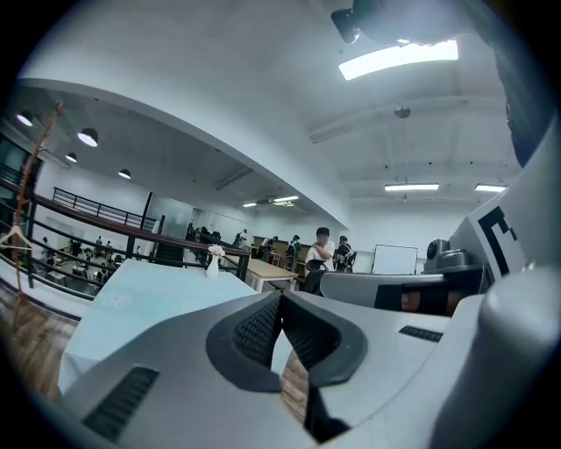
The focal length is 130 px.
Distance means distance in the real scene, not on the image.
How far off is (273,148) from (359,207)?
3.659 m

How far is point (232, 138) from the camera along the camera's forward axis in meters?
1.373

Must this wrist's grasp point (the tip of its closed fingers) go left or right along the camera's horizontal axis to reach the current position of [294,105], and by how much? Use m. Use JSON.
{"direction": "right", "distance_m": 0.268}

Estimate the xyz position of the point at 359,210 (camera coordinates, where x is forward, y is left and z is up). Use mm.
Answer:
(4066, -2715, 516)

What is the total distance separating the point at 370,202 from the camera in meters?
3.888

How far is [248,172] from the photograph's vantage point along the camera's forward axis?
4.282m

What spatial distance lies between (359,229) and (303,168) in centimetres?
290.3

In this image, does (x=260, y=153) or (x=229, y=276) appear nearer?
(x=229, y=276)

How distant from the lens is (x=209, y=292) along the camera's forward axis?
0.766 m

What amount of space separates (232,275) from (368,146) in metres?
3.416

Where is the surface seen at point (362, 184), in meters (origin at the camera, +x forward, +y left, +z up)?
(3.491, -2.481, 1.247)

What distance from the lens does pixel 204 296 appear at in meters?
0.690

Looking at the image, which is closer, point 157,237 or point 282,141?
point 157,237

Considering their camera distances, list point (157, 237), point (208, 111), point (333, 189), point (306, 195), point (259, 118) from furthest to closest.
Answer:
point (333, 189) → point (306, 195) → point (259, 118) → point (208, 111) → point (157, 237)

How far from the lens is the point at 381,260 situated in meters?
3.132

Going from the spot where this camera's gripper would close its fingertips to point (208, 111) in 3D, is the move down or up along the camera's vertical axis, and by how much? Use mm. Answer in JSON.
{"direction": "up", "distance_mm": 1372}

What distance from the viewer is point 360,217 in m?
3.991

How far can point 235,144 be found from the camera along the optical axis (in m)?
1.400

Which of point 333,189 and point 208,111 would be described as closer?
point 208,111

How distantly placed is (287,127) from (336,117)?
0.962 metres

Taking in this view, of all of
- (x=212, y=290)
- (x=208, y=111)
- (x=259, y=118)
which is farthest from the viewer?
(x=259, y=118)

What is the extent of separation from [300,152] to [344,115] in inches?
43.36

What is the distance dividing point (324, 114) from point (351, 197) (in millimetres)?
2987

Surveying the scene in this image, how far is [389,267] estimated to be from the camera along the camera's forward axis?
115.27 inches

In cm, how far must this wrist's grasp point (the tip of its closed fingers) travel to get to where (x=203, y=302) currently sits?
76.7

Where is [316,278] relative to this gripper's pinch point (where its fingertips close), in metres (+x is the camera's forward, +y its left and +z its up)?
(1.389, -0.429, -0.578)

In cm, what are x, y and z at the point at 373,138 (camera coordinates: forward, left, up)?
(204.4, -189.9, 176.1)
